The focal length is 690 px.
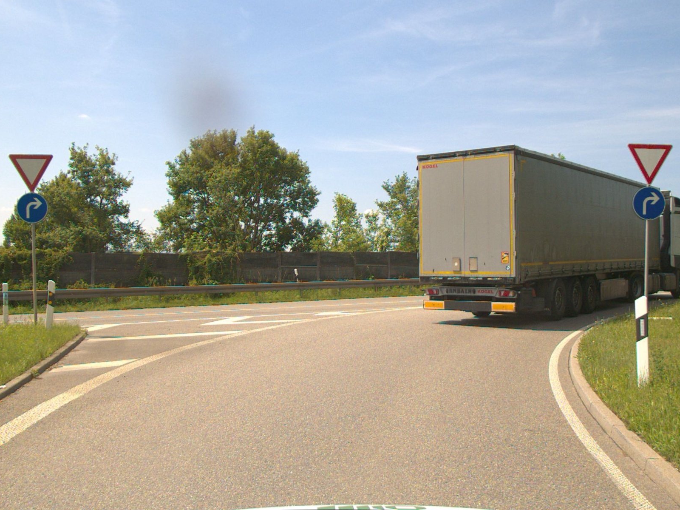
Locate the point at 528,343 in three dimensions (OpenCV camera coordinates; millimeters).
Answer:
(3596, 1600, 13103)

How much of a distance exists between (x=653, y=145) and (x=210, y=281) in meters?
19.3

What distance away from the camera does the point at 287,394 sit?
25.4ft

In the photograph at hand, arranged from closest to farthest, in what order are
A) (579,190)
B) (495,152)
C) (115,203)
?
(495,152)
(579,190)
(115,203)

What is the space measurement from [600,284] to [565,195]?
3.95 m

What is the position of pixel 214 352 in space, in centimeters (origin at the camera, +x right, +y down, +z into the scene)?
(-207, 153, 1128)

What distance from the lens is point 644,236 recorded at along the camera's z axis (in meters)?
24.5

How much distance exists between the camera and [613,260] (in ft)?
69.9

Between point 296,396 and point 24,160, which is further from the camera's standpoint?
point 24,160

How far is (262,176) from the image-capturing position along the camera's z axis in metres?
42.3

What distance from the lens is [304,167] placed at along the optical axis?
4329cm

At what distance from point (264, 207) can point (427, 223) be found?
31.0 meters

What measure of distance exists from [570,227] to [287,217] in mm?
26043

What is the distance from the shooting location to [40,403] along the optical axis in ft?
23.2

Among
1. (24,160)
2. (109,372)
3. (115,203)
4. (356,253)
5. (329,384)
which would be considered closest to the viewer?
(329,384)

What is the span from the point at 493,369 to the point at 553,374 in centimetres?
83

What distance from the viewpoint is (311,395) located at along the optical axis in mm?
7615

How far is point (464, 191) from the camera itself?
15887 millimetres

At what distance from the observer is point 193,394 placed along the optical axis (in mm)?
7563

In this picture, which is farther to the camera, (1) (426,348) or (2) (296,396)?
(1) (426,348)

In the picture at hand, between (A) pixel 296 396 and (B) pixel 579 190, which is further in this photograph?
(B) pixel 579 190

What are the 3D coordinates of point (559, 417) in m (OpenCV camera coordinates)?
(2.14, 1.50, 6.69)

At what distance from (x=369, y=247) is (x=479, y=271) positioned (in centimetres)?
1810
